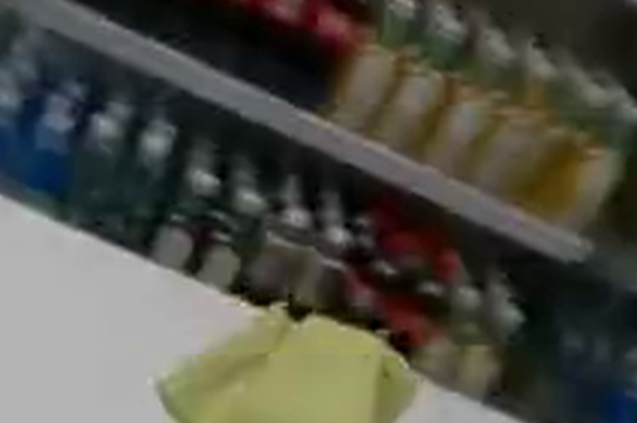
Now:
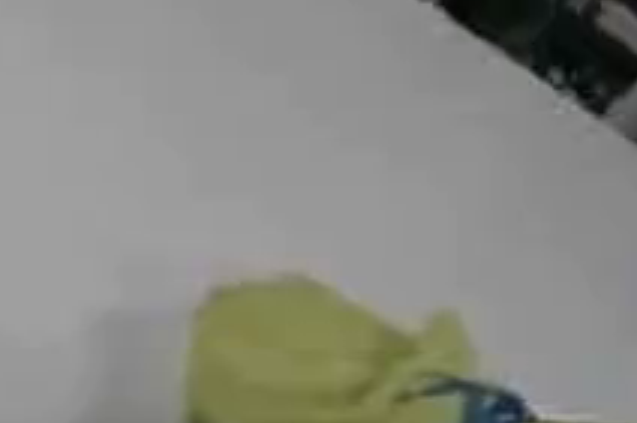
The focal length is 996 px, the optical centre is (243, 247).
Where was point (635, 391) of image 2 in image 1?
out of view
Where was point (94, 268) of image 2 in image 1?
out of view
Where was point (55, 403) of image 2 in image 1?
out of view
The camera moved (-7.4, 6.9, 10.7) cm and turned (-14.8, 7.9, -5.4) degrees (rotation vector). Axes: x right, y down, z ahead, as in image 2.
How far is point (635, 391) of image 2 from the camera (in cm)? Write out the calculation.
Same point in image 1: out of view, so can't triangulate
Depth by eye: about 40.2 cm
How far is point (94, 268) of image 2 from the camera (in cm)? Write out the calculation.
Same point in image 1: out of view, so can't triangulate
Depth by eye: about 24.8 cm
